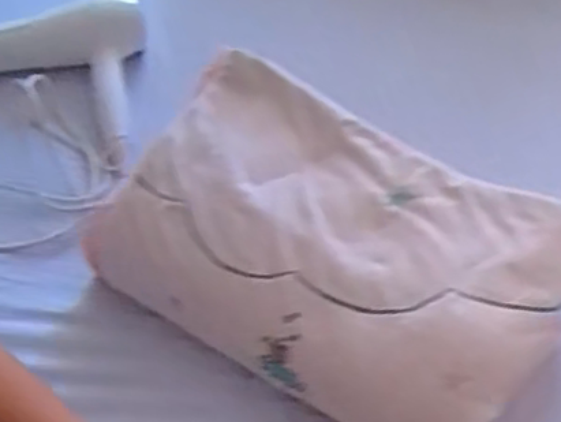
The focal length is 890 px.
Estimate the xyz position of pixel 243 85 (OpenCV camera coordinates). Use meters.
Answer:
(-0.040, -0.139, 0.996)

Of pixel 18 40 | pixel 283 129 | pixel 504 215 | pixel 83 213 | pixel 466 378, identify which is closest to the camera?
pixel 466 378

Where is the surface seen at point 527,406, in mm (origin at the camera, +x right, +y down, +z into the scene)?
(248, 196, 870)

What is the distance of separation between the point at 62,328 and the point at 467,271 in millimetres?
447

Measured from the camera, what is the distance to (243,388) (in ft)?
3.02

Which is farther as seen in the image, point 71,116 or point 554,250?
point 71,116

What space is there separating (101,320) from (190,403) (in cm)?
13.8

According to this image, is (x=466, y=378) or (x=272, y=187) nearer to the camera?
(x=466, y=378)

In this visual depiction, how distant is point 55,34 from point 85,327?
18.18 inches

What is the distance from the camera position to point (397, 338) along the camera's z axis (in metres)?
0.79

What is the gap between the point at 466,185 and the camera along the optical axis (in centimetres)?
87.6

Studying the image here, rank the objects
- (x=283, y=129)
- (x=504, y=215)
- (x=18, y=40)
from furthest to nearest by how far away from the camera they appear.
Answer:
(x=18, y=40) > (x=283, y=129) > (x=504, y=215)

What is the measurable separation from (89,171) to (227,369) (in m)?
0.35

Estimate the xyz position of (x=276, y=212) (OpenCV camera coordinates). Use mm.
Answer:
(-4, 1, 899)

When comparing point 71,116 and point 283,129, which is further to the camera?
point 71,116

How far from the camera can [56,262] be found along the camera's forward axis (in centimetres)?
104.0

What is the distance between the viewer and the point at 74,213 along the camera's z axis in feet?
3.55

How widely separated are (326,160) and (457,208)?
151 millimetres

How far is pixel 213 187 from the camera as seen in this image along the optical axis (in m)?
0.89

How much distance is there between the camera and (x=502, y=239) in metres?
0.84

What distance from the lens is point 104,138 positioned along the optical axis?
115.2 cm

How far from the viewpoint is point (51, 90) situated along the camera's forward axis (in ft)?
3.91

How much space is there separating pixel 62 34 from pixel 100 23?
0.05 meters
